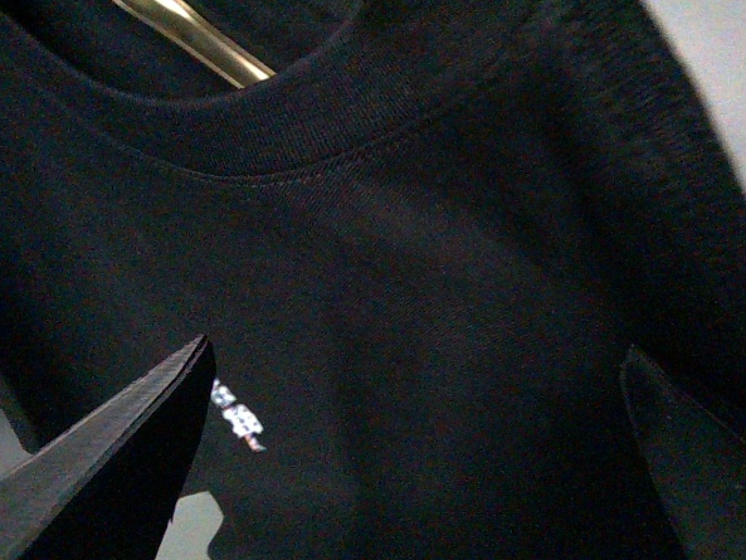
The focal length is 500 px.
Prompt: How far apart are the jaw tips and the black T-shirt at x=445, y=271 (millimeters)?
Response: roughly 23mm

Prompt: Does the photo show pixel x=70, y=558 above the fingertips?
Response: no

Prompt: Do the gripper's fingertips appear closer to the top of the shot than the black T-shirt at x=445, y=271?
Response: no

